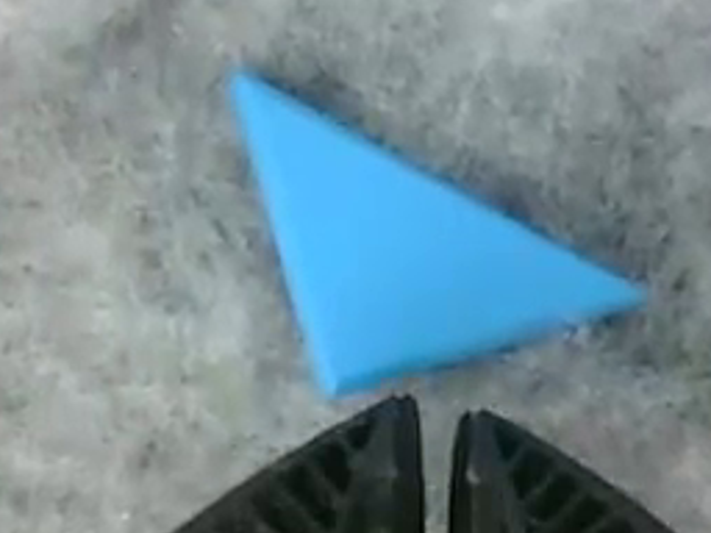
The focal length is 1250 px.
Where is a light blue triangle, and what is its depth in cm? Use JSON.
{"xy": [395, 259], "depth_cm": 12.5}
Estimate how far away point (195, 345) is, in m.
0.133
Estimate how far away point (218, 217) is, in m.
0.132
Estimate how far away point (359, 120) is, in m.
0.132
